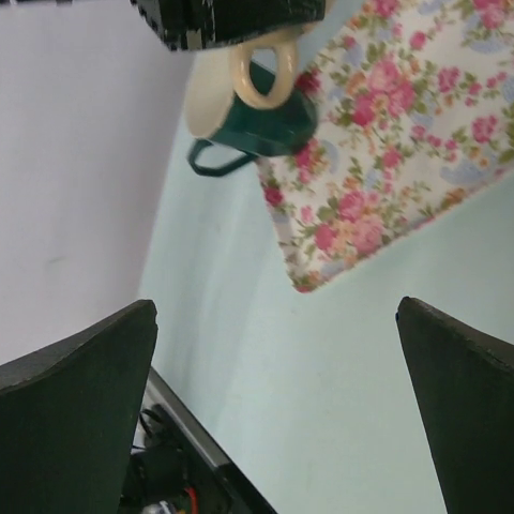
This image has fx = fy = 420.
With respect to the dark green ceramic mug, the fingertips show up on the right side of the frame.
Horizontal direction the dark green handle must be moved in the image to align with the gripper: right.
